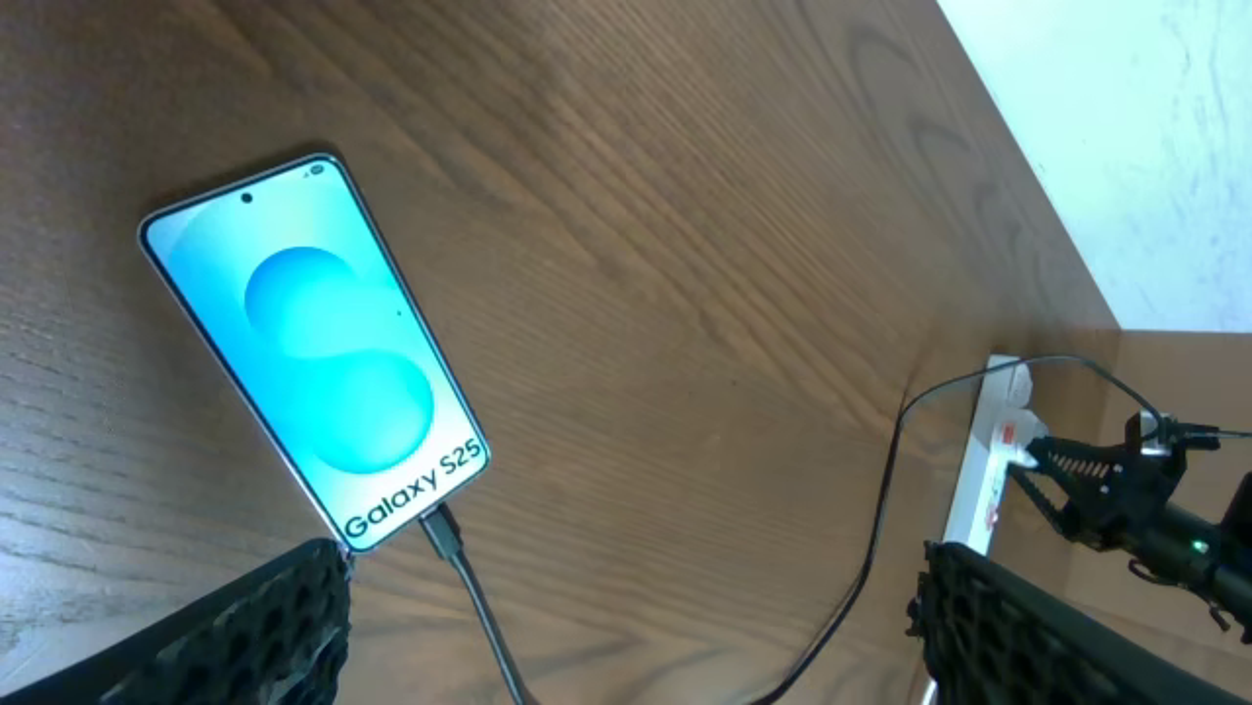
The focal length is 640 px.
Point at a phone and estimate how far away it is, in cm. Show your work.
Location: (267, 251)
Endpoints: (230, 187), (440, 501)
Apparent size = sqrt((440 - 230)**2 + (501 - 187)**2) = 378 px
True size ~ 14.4 cm
Depth = focal length * true size / apparent size = 640 * 14.4 / 378 = 24.4 cm
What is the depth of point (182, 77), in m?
0.210
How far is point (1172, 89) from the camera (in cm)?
53.2
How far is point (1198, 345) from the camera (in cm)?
88.4
